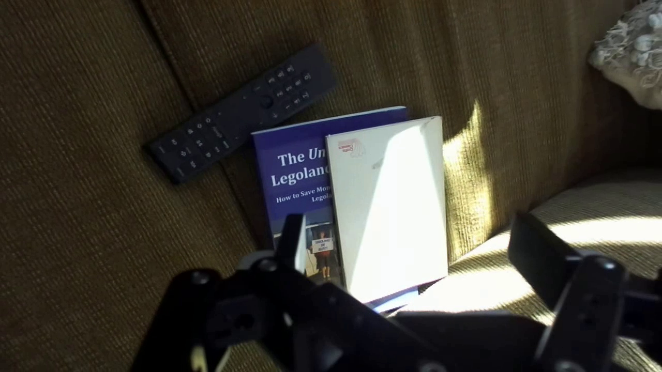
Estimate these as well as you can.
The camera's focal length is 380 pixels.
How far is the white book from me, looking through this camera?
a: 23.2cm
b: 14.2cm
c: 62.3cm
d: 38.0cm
d: 38.0cm

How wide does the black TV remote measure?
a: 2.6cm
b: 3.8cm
b: 3.8cm

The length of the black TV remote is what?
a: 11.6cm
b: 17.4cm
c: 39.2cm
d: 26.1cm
b: 17.4cm

